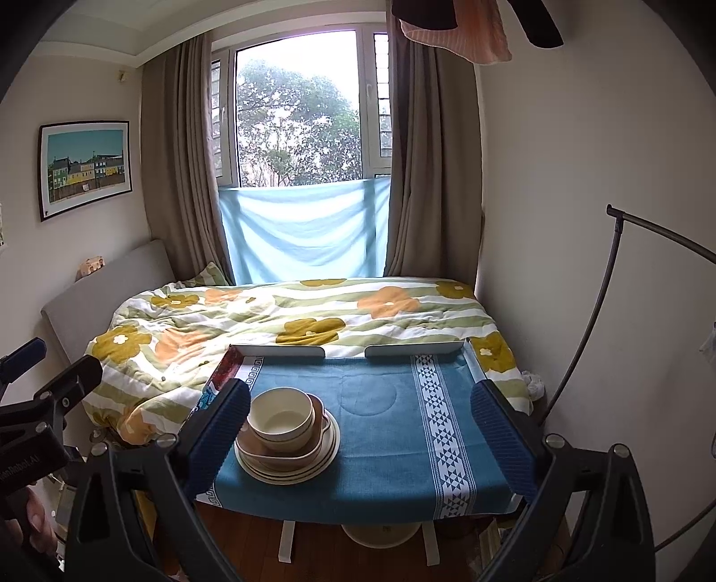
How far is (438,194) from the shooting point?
1.407 m

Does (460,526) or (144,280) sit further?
(144,280)

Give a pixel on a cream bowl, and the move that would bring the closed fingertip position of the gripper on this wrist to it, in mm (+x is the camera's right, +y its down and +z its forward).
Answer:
[280,413], offset (-146, 167, 340)

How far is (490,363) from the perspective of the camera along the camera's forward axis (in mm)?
861

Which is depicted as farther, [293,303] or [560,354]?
[293,303]

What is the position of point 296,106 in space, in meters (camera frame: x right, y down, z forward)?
(-0.393, -1.246, 1.364)

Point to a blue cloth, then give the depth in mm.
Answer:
[380, 403], 549 mm

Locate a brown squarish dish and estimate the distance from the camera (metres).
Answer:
[279,450], 0.389 metres

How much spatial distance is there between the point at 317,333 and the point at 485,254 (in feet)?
3.373

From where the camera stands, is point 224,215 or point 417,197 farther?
point 224,215

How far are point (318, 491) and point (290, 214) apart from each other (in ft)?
5.178

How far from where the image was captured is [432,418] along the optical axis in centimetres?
49.8

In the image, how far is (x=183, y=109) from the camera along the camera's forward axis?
1.152 metres

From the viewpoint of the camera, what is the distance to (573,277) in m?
0.676

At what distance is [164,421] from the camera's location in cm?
72.7

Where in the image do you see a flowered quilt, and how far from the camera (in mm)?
[269, 323], 1177 mm

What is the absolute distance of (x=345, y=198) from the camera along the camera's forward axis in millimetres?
1611

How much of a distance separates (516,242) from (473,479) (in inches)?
40.98

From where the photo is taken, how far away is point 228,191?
1541mm

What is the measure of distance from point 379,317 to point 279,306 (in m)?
0.497

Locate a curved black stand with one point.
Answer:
(610, 268)

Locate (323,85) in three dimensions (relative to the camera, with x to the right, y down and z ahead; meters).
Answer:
(-0.221, -1.372, 1.303)
